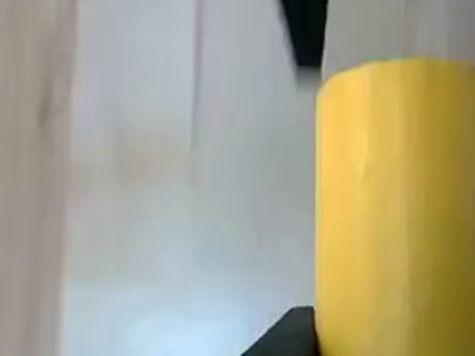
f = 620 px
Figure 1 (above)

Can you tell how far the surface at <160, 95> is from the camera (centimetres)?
around 23.1 cm

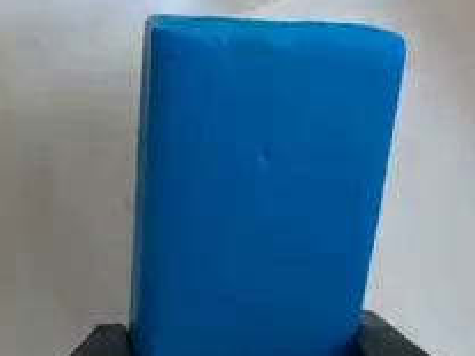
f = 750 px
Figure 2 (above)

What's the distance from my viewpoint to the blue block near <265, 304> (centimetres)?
around 9.0 cm

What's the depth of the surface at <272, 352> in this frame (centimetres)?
around 9.2 cm

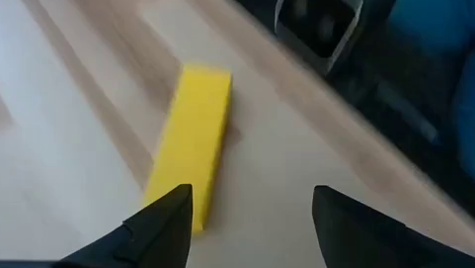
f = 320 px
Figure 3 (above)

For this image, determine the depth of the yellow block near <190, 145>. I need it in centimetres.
around 14.0 cm

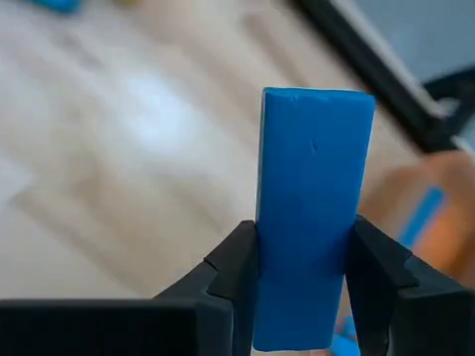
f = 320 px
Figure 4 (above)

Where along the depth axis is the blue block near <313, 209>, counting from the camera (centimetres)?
around 8.9 cm

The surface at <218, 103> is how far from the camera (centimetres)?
around 24.7 cm

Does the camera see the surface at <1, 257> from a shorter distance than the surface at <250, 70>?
yes

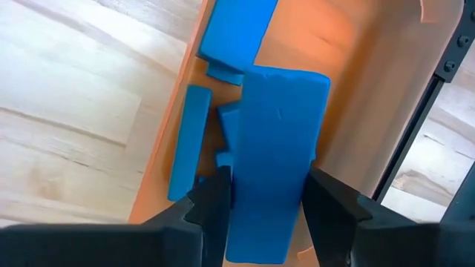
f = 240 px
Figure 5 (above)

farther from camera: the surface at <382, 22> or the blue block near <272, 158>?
the surface at <382, 22>

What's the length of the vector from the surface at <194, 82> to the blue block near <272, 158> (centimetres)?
around 9.7 cm

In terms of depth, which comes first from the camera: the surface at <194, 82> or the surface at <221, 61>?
the surface at <221, 61>

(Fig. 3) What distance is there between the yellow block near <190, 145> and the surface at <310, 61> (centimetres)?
around 8.0 cm

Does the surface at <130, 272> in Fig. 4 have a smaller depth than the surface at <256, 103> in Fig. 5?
no

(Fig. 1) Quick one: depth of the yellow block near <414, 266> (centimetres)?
around 8.1 cm

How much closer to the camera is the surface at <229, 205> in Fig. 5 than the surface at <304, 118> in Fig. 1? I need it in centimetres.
12.1 cm

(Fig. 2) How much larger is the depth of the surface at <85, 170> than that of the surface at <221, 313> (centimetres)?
around 5.6 cm

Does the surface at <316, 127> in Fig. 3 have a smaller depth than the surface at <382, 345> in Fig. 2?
no

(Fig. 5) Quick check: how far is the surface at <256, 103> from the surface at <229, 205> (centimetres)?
around 4.3 cm

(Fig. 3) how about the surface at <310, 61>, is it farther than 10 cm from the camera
yes

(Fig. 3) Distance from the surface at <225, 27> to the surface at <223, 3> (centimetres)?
around 2.1 cm

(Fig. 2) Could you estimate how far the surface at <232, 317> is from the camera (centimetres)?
around 9.0 cm

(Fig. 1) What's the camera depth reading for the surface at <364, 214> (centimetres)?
around 8.5 cm

